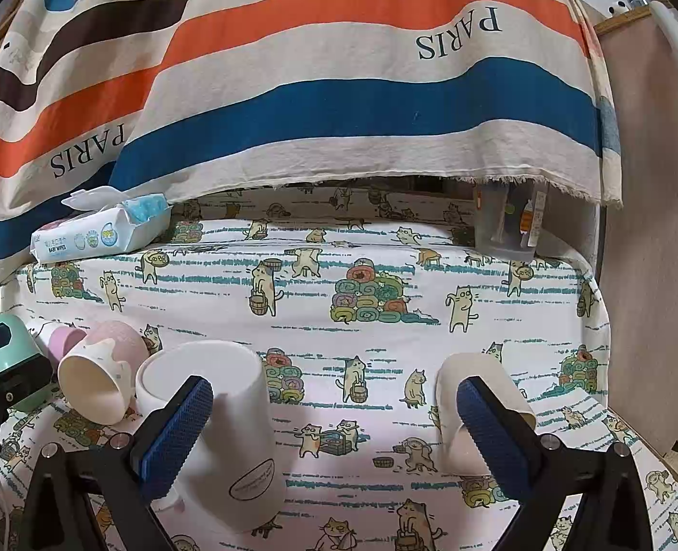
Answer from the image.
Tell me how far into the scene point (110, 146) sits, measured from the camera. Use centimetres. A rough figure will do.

30 centimetres.

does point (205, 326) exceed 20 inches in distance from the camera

No.

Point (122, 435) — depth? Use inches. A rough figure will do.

2 inches.

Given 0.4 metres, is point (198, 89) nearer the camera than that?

Yes.

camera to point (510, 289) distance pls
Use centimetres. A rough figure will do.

29 centimetres.

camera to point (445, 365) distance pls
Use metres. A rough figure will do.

0.26 metres.

